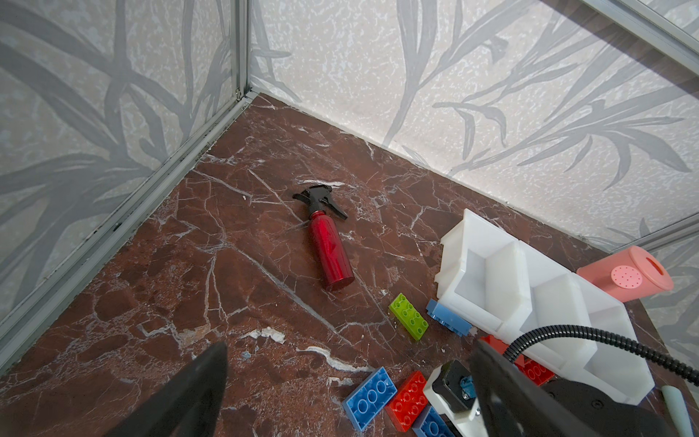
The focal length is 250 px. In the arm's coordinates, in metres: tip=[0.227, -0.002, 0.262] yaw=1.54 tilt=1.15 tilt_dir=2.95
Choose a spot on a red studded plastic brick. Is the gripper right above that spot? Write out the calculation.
Red studded plastic brick: pixel (404, 408)
Where the gripper would land: (271, 400)
Gap right in the image: about 0.165 m
Gap up in the image: about -0.008 m
Image right, in the arm's axes = (cos(yaw), sin(yaw)) = (cos(1.54), sin(1.54)) = (0.031, 1.000)
Image up, in the arm's axes = (-sin(yaw), cos(yaw)) = (-1.000, 0.031)
Move = gap right * image right + gap up * image up = 0.165 * (0.031, 1.000) + (-0.008) * (-1.000, 0.031) = (0.013, 0.165) m
New position = tip + move = (0.227, -0.002) + (0.013, 0.165) = (0.240, 0.163) m
Length of the move = sqrt(0.013^2 + 0.165^2) = 0.166 m
Lined up (within 0.02 m)? 0.166 >= 0.02, so no
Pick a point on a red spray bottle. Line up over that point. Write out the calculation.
Red spray bottle: pixel (333, 258)
Where the gripper would land: (271, 400)
Gap right in the image: about 0.057 m
Gap up in the image: about 0.161 m
Image right, in the arm's axes = (cos(yaw), sin(yaw)) = (cos(1.54), sin(1.54)) = (0.031, 1.000)
Image up, in the arm's axes = (-sin(yaw), cos(yaw)) = (-1.000, 0.031)
Move = gap right * image right + gap up * image up = 0.057 * (0.031, 1.000) + 0.161 * (-1.000, 0.031) = (-0.159, 0.062) m
New position = tip + move = (0.227, -0.002) + (-0.159, 0.062) = (0.068, 0.060) m
Length of the move = sqrt((-0.159)^2 + 0.062^2) = 0.171 m
Lined up before the move (within 0.02 m)? 0.171 >= 0.02, so no
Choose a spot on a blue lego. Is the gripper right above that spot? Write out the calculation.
Blue lego: pixel (377, 390)
Where the gripper would land: (271, 400)
Gap right in the image: about 0.127 m
Gap up in the image: about 0.010 m
Image right, in the arm's axes = (cos(yaw), sin(yaw)) = (cos(1.54), sin(1.54)) = (0.031, 1.000)
Image up, in the arm's axes = (-sin(yaw), cos(yaw)) = (-1.000, 0.031)
Move = gap right * image right + gap up * image up = 0.127 * (0.031, 1.000) + 0.010 * (-1.000, 0.031) = (-0.006, 0.127) m
New position = tip + move = (0.227, -0.002) + (-0.006, 0.127) = (0.221, 0.125) m
Length of the move = sqrt((-0.006)^2 + 0.127^2) = 0.127 m
Lined up (within 0.02 m)? 0.127 >= 0.02, so no
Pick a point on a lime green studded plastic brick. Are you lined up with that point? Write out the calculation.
Lime green studded plastic brick: pixel (409, 316)
Where the gripper would land: (271, 400)
Gap right in the image: about 0.196 m
Gap up in the image: about 0.105 m
Image right, in the arm's axes = (cos(yaw), sin(yaw)) = (cos(1.54), sin(1.54)) = (0.031, 1.000)
Image up, in the arm's axes = (-sin(yaw), cos(yaw)) = (-1.000, 0.031)
Move = gap right * image right + gap up * image up = 0.196 * (0.031, 1.000) + 0.105 * (-1.000, 0.031) = (-0.099, 0.199) m
New position = tip + move = (0.227, -0.002) + (-0.099, 0.199) = (0.128, 0.197) m
Length of the move = sqrt((-0.099)^2 + 0.199^2) = 0.222 m
Lined up (within 0.02 m)? 0.222 >= 0.02, so no
